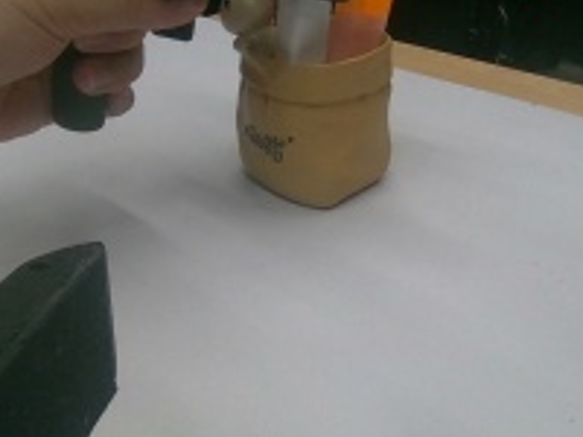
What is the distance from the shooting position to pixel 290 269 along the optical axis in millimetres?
288

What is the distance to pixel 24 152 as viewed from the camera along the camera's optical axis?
0.398 meters

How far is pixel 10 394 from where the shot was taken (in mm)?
65

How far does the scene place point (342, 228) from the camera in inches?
12.31

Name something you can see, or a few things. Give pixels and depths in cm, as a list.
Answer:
- small tan pouch [313, 126]: 30.2 cm

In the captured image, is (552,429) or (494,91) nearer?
(552,429)

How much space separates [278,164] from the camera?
322 mm

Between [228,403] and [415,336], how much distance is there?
3.06 inches

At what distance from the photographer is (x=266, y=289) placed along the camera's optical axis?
0.908 ft

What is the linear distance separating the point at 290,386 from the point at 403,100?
26.4 cm

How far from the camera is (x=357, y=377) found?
0.232 metres

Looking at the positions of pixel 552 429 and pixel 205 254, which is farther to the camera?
pixel 205 254

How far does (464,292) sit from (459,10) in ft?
4.878

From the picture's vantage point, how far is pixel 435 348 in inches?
9.58

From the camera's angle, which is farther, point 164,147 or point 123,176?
point 164,147

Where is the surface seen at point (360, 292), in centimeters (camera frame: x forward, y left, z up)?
(27.3, -3.0, -3.2)

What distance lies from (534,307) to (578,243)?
0.055 m

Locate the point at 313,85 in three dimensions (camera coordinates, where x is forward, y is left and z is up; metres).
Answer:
(0.290, -0.010, 0.060)
